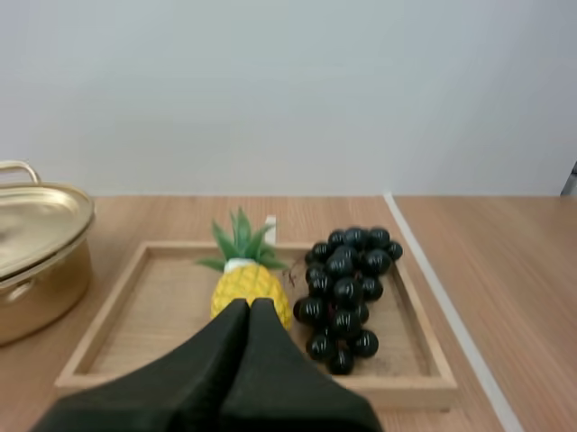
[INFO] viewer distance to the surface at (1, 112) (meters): 0.427
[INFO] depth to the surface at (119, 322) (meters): 0.284
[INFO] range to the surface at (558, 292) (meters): 0.333
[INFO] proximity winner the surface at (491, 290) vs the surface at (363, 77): surface at (491, 290)
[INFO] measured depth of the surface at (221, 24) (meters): 0.381
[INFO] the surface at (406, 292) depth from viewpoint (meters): 0.301
